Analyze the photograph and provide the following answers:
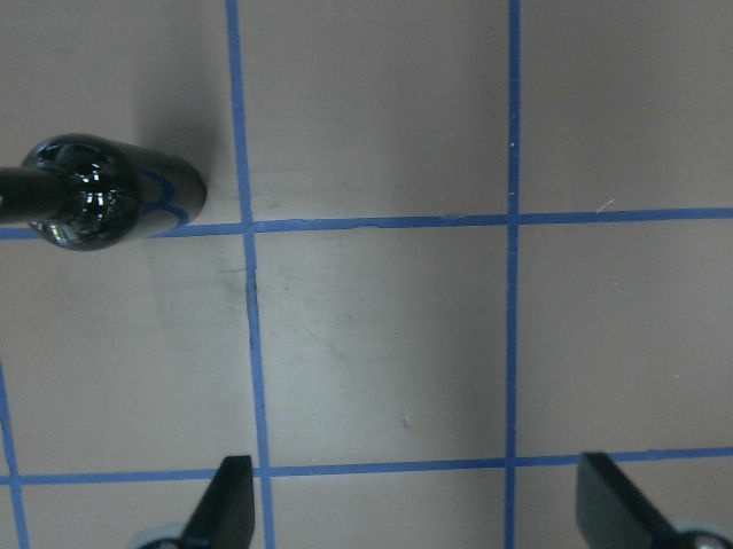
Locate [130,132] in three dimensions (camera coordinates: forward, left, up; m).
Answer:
(0.465, 0.207, 0.124)

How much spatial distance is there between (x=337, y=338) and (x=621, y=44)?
1.197 feet

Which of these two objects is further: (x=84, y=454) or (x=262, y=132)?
(x=84, y=454)

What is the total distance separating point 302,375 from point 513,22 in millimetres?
369

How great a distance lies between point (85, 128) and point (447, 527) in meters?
0.507

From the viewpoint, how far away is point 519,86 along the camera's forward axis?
465 mm

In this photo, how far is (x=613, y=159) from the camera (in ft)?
1.566

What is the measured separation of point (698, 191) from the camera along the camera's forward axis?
1.587ft

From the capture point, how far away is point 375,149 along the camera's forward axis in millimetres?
472

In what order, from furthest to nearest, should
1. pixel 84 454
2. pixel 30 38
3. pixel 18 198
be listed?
pixel 84 454, pixel 30 38, pixel 18 198

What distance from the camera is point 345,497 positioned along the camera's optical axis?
1.724 ft

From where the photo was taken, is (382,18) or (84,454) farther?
(84,454)

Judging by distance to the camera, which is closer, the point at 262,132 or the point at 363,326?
the point at 262,132

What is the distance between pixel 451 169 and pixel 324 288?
0.159 meters

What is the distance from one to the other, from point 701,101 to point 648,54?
0.065 metres

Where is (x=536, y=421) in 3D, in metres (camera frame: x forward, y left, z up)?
(0.517, -0.166, -0.143)

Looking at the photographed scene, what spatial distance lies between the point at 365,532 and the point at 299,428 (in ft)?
0.421

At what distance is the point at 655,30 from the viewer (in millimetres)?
460

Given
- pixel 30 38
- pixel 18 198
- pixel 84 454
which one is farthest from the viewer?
pixel 84 454

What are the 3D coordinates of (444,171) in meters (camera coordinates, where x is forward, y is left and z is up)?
(0.476, -0.070, 0.093)

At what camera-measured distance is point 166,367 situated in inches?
19.67

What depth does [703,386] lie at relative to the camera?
514 mm

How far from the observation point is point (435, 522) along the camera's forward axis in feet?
1.744
